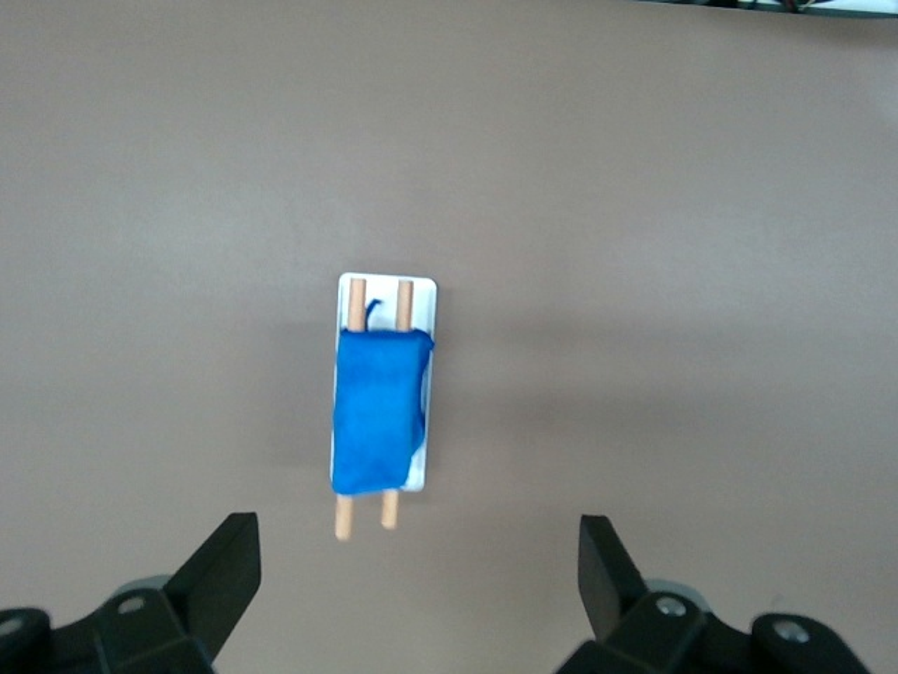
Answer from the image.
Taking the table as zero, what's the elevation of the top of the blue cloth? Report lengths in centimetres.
13.3

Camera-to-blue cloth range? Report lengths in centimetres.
49.7

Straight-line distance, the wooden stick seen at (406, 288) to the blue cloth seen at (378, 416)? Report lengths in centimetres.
12.0

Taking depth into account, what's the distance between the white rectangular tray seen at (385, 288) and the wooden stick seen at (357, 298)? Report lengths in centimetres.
6.8

